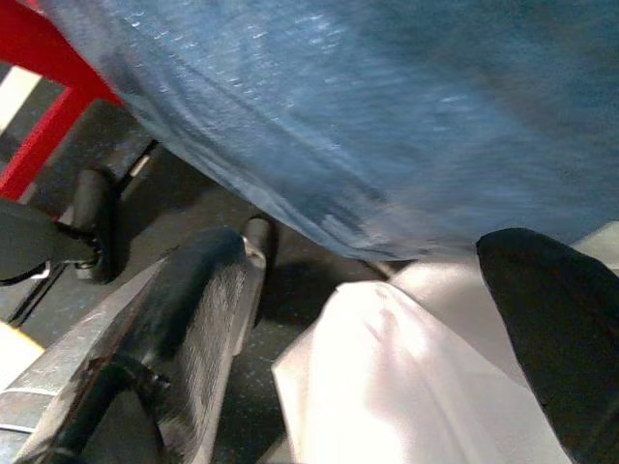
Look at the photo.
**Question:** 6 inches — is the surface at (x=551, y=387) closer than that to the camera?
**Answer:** Yes

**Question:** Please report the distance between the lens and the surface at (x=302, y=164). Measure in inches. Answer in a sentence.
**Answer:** The estimated depth of the surface at (x=302, y=164) from the camera is 7.5 inches.

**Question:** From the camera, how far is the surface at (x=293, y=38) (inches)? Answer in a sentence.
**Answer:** Measured from the camera, the surface at (x=293, y=38) is 4.7 inches away.

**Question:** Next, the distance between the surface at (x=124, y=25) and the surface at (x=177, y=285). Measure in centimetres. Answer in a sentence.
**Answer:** Between the surface at (x=124, y=25) and the surface at (x=177, y=285), the distance is 16.4 centimetres.

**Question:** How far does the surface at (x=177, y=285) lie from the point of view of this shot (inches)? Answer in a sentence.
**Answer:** The distance from the camera to the surface at (x=177, y=285) is 2.6 inches.

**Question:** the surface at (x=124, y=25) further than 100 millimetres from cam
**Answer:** Yes

